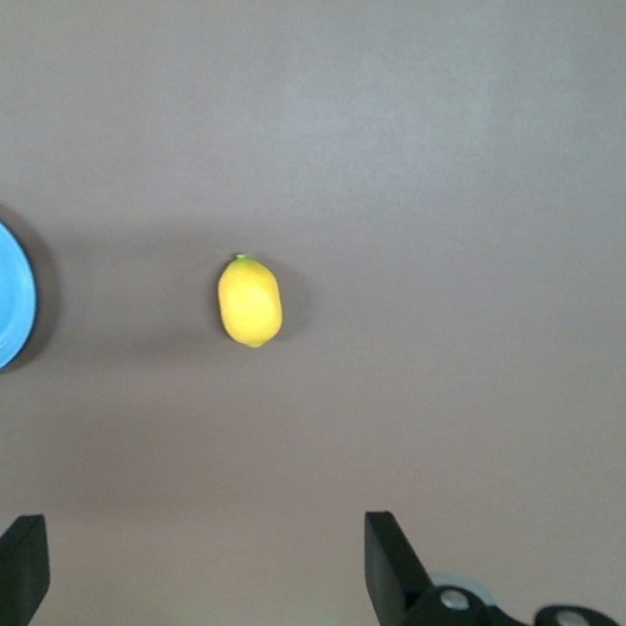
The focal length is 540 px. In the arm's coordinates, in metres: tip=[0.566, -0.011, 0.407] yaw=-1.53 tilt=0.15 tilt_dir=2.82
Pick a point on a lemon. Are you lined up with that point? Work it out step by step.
Lemon: at (250, 307)
Where the gripper would land: (248, 291)
Offset right in the image ≈ 0.002 m
Offset up in the image ≈ -0.015 m
Image right, in the arm's axes = (cos(yaw), sin(yaw)) = (cos(-1.53), sin(-1.53)) = (0.041, -0.999)
Image up, in the arm's axes = (-sin(yaw), cos(yaw)) = (0.999, 0.041)
Move = offset right × image right + offset up × image up = 0.002 × (0.041, -0.999) + (-0.015) × (0.999, 0.041) = (-0.015, -0.003) m
New position = tip + move = (0.566, -0.011) + (-0.015, -0.003) = (0.551, -0.014) m
Length of the move = √((-0.015)² + (-0.003)²) = 0.015 m
Lined up (within 0.02 m)? 0.015 < 0.02, so yes
